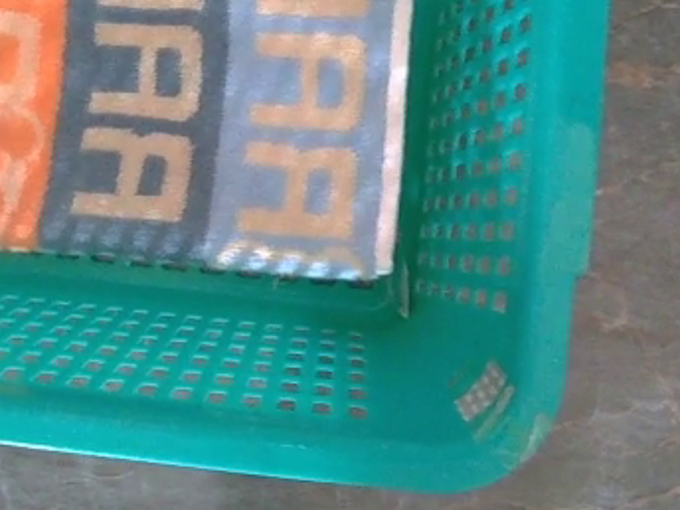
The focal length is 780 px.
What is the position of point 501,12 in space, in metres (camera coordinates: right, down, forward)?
(0.052, -0.079, 0.250)

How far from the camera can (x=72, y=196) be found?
277mm

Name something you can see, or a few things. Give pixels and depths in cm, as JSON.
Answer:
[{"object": "teal basket", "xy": [522, 119], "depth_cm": 23.3}, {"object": "folded towel", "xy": [68, 99], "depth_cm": 28.0}]

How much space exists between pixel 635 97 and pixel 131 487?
0.858 feet

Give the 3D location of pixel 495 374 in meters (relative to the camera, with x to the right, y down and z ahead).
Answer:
(0.044, 0.034, 0.229)

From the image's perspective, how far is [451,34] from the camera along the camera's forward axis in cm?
29.3

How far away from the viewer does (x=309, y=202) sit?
0.900 feet

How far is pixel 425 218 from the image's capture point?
0.304 metres

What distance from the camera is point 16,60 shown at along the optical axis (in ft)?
0.914

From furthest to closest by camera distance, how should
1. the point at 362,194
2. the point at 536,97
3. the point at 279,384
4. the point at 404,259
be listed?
the point at 404,259 → the point at 362,194 → the point at 279,384 → the point at 536,97

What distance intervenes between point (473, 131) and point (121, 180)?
12.6 cm

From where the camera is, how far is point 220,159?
279mm

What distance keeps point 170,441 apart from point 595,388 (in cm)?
18.3

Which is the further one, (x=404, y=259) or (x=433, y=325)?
(x=404, y=259)

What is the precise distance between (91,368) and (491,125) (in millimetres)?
149

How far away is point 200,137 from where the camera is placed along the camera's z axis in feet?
0.918

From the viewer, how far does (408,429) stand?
22.5 centimetres

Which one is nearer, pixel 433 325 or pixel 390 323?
pixel 433 325
